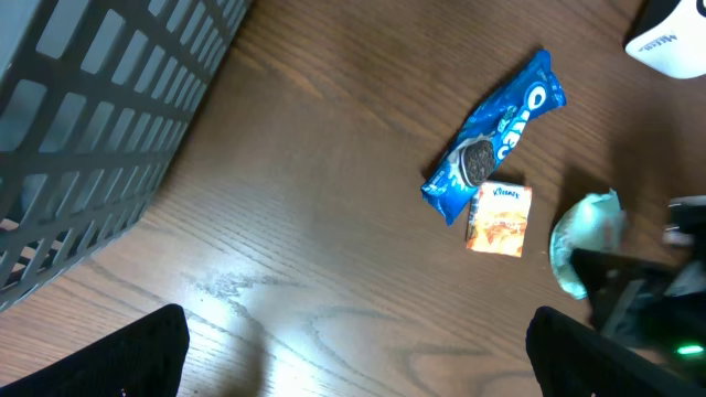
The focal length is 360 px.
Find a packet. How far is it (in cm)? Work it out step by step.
Location: (501, 203)
Edges: (492, 252), (504, 183)
Span in the image = sqrt((504 - 492)^2 + (252 - 183)^2) = 70 px
Physical span: about 7.1 cm
Distance = focal length * physical span / span in the image = 360 * 7.1 / 70 = 36.5 cm
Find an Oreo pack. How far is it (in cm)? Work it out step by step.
Location: (531, 95)
Edges: (429, 202), (552, 73)
Span in the image = sqrt((552 - 429)^2 + (202 - 73)^2) = 178 px
Physical span: about 17.6 cm
Distance = focal length * physical span / span in the image = 360 * 17.6 / 178 = 35.6 cm
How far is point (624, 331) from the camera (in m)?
0.287
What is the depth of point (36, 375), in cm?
6.1
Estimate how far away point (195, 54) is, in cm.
26.0
